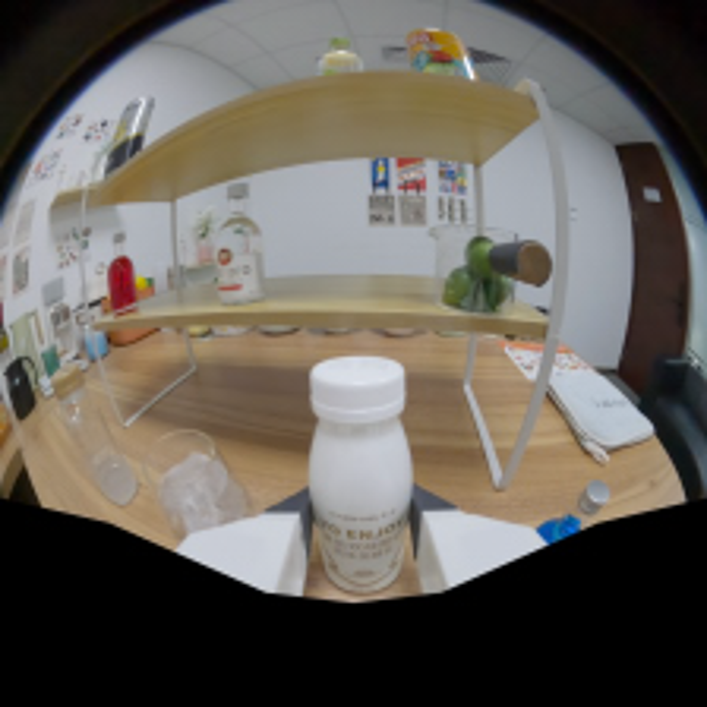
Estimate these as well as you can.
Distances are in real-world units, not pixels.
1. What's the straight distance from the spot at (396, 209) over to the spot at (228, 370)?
Around 1.74 m.
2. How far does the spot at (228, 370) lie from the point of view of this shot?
That's 0.46 m.
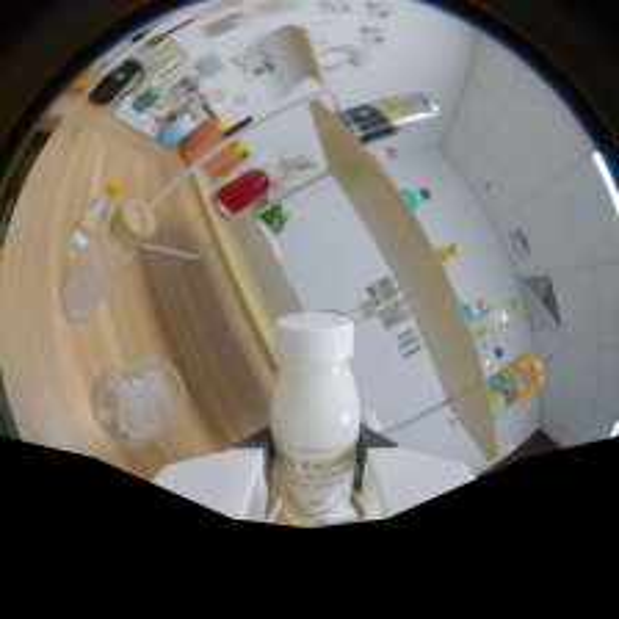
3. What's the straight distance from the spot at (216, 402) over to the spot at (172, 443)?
Around 0.12 m.
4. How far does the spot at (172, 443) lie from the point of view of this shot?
That's 0.21 m.
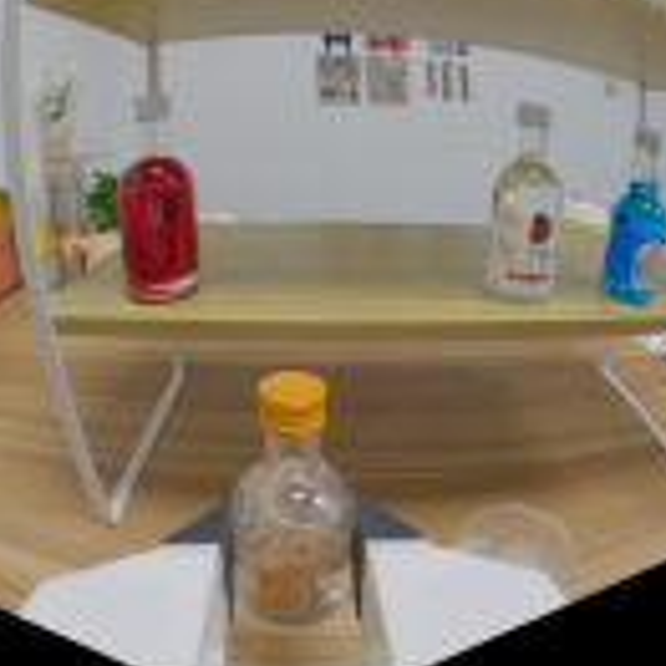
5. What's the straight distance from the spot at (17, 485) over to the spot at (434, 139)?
Around 2.01 m.
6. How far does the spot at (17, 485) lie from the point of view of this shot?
That's 0.27 m.
